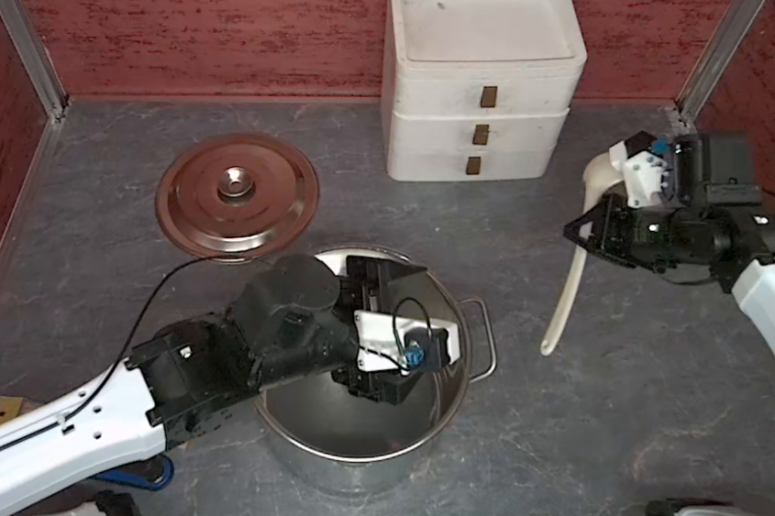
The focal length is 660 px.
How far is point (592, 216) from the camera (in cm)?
75.7
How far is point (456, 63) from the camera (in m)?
0.941
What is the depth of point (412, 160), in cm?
109.0
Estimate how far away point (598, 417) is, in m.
0.873
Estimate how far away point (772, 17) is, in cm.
104.7
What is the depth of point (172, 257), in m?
1.022
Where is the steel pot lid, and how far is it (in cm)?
(228, 198), 108.0 cm
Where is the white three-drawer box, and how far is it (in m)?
(481, 68), 0.933 m
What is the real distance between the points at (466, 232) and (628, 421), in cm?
34.4
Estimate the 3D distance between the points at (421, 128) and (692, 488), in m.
0.587
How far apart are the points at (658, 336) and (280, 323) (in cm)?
67.8
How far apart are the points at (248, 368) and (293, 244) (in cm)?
53.3
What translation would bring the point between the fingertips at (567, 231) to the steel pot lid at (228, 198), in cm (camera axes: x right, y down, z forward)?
-45.6, -2.5, 28.0
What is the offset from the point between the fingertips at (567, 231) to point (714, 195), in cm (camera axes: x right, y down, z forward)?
6.7, -5.3, -19.7
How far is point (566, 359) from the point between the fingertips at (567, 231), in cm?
23.0
